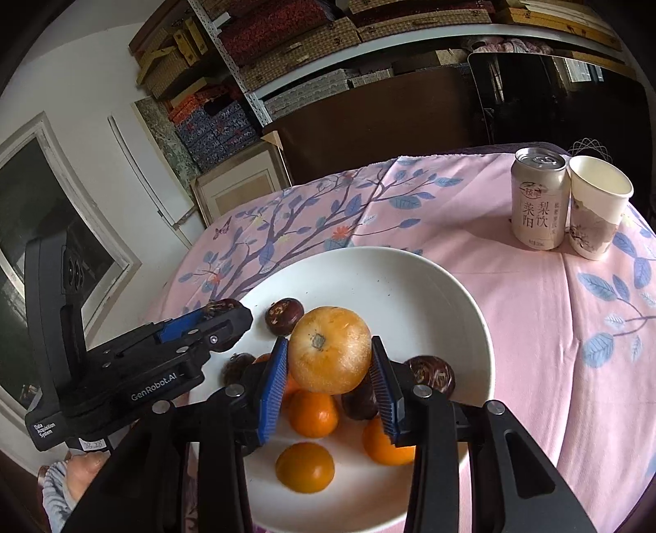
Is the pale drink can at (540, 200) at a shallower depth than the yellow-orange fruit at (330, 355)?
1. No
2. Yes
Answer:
1
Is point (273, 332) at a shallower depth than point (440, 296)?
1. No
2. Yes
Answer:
1
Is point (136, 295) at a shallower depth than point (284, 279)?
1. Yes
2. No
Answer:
2
